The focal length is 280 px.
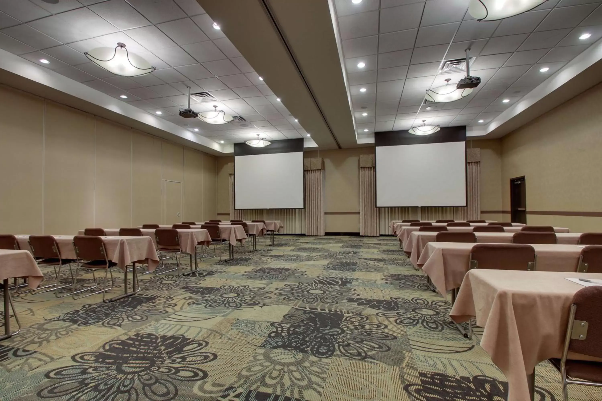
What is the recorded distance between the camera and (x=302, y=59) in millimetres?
4988

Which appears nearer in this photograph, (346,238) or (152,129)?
(152,129)

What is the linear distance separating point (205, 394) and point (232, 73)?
5880 mm

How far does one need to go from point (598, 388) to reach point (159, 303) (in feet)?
12.9

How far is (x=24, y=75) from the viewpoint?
5355mm

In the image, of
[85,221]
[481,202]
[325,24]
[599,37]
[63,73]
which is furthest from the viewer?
[481,202]

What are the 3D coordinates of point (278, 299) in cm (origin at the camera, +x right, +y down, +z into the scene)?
(-28, 122, 347)

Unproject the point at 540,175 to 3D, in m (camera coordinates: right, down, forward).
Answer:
(6.81, -0.71, 7.97)

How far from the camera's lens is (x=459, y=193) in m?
10.0

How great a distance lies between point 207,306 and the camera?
328 cm

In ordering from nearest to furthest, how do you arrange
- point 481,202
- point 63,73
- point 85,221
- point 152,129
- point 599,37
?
point 599,37, point 63,73, point 85,221, point 152,129, point 481,202

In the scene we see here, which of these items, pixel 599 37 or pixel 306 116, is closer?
pixel 599 37

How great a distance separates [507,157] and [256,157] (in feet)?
31.3

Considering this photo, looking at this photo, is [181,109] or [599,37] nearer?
[599,37]

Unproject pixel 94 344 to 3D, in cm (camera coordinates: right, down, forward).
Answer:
(-173, 121, 236)

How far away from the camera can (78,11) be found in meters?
4.08

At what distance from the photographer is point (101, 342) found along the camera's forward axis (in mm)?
2395

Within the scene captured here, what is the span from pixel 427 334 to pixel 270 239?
8851 mm

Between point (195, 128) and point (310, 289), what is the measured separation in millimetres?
8268

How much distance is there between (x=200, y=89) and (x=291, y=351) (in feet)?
21.3

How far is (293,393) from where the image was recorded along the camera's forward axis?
1.70 meters

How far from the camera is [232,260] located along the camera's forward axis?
6.22 m

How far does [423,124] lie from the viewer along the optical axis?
9859mm
